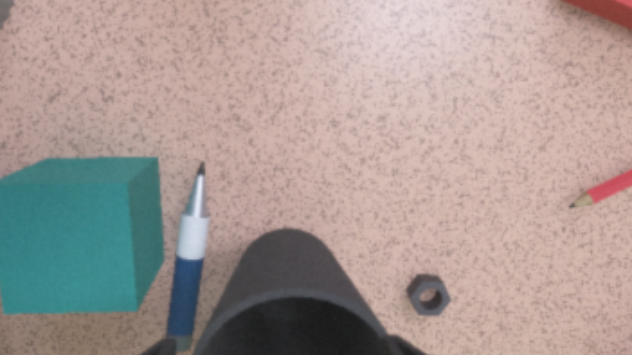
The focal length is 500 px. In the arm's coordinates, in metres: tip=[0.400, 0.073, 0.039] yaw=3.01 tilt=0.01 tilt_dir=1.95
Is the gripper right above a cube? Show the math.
Cube: at (78, 235)
Going straight down, the gripper lands at: (276, 240)
Error right in the picture ≈ -0.080 m
Error up in the picture ≈ 0.021 m
Picture right, in the arm's axes = (cos(yaw), sin(yaw)) = (cos(3.01), sin(3.01)) = (-0.991, 0.131)
Picture up, in the arm's axes = (-sin(yaw), cos(yaw)) = (-0.131, -0.991)
Move = error right × picture right + error up × picture up = -0.080 × (-0.991, 0.131) + 0.021 × (-0.131, -0.991) = (0.077, -0.031) m
Target = tip + move = (0.400, 0.073) + (0.077, -0.031) = (0.477, 0.042) m
Length of the move = √(0.077² + (-0.031)²) = 0.083 m
Lined up (within 0.02 m)? 0.083 ≥ 0.02, so no
